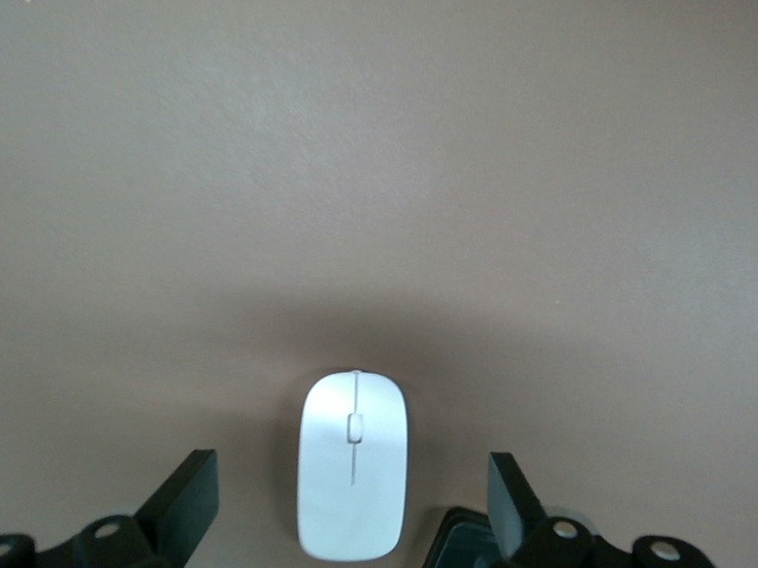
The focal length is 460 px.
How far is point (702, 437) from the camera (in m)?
0.28
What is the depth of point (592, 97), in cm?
25.2
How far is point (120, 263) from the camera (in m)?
0.24
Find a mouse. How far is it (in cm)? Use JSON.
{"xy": [353, 426], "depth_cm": 24.6}
